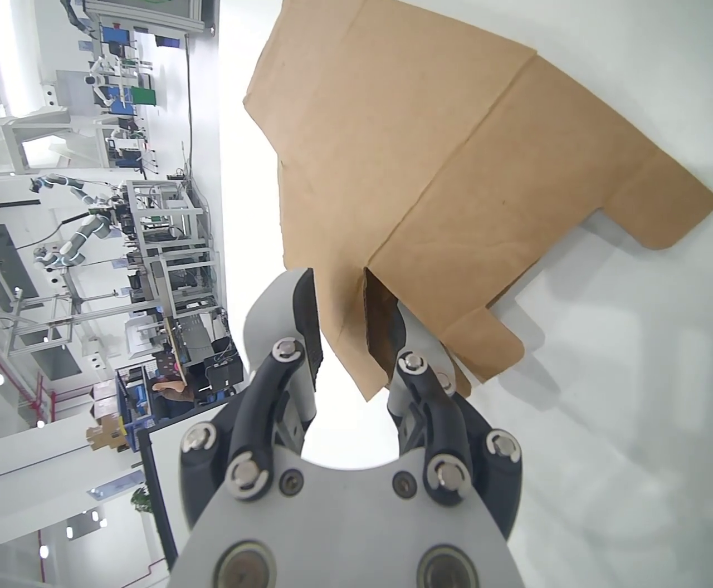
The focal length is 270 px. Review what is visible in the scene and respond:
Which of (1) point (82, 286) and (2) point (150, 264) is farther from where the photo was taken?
(1) point (82, 286)

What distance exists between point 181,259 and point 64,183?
1.73 m

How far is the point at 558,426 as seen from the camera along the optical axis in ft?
0.32

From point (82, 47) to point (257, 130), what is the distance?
26.949 feet

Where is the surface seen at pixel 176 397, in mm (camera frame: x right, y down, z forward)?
(-2437, 1430, 3692)

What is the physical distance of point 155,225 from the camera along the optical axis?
3.62 meters

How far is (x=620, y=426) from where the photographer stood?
0.08 metres

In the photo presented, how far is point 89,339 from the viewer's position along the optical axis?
4565mm

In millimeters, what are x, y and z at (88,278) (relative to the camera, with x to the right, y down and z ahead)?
(-4400, -328, 4263)

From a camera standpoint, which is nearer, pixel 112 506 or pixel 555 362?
pixel 555 362

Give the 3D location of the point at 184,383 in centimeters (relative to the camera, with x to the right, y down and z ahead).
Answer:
(-227.6, 119.4, 361.7)

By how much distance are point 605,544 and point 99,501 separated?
19.688 ft

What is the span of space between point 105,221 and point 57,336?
2.46 meters

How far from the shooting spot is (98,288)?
4.42m

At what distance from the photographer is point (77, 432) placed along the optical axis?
3.84 meters

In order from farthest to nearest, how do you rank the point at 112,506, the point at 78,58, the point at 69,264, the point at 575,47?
the point at 78,58, the point at 112,506, the point at 69,264, the point at 575,47

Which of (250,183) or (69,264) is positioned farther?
(69,264)

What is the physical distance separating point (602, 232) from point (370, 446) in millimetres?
202

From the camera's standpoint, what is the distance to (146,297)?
372.7 centimetres

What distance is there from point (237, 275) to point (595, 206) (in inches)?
16.81

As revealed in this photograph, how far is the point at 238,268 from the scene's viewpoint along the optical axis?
0.41 meters

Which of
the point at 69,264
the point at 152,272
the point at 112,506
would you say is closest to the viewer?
the point at 69,264

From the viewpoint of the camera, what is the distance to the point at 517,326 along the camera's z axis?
0.337 ft
